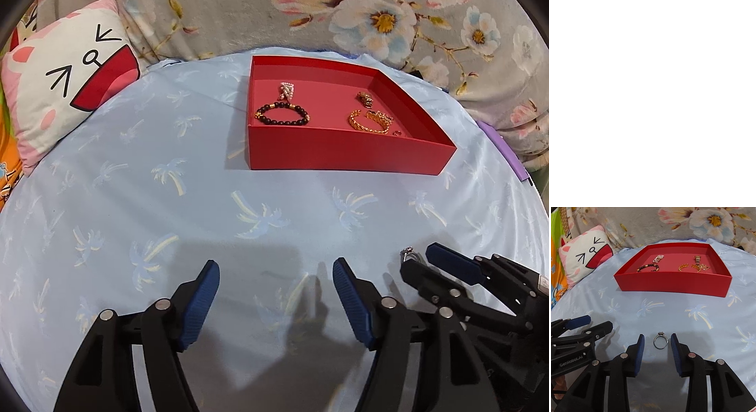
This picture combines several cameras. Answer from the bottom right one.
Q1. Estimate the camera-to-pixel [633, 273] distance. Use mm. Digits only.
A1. 179

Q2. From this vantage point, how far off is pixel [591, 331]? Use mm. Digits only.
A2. 101

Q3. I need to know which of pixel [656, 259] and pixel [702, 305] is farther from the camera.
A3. pixel [656, 259]

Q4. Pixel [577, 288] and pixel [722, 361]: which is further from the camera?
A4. pixel [577, 288]

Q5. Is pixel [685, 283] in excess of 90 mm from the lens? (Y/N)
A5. Y

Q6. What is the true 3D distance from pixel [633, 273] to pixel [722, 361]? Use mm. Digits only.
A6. 192

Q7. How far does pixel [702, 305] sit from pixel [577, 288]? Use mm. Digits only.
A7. 521

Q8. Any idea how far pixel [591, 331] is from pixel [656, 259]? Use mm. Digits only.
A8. 285

